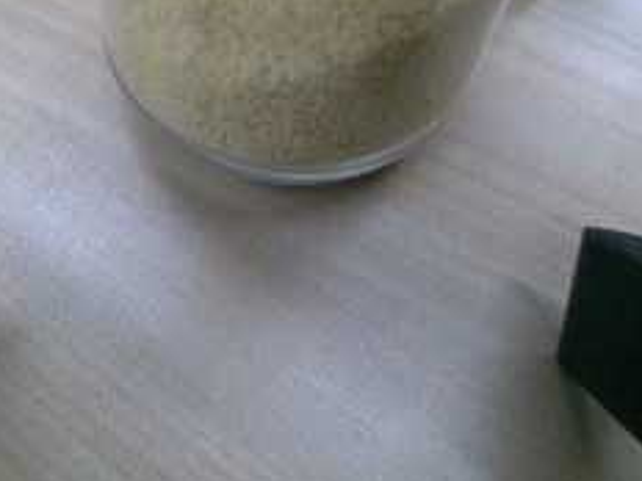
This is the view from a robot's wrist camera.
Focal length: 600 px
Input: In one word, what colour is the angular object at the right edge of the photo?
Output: Black
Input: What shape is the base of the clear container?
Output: Round
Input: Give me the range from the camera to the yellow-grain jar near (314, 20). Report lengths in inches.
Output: about 3.5 inches
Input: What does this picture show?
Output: A clear container of pale yellow grains stands on a light wood-grain surface, with a dark angular object at the right edge.
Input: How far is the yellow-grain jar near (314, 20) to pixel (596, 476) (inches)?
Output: about 3.4 inches
